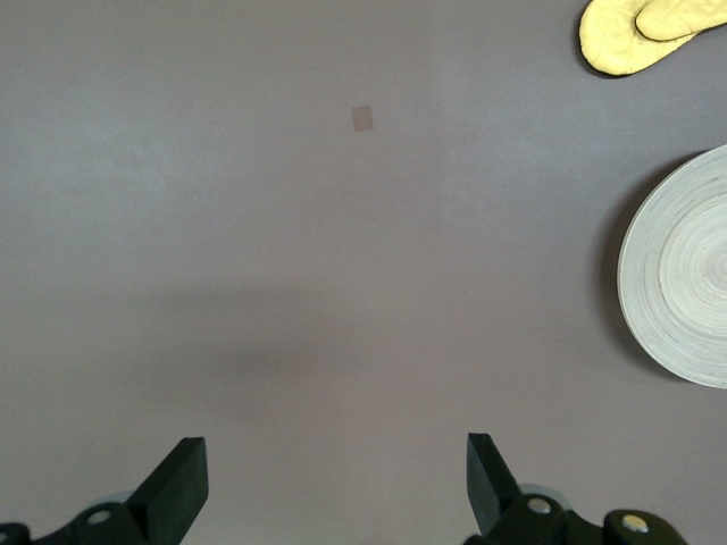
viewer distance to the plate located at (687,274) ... 53.8 cm
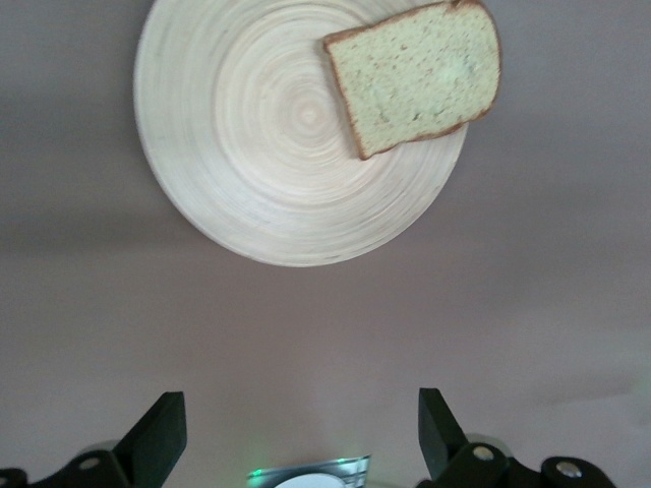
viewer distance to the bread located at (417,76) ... 35.2 cm
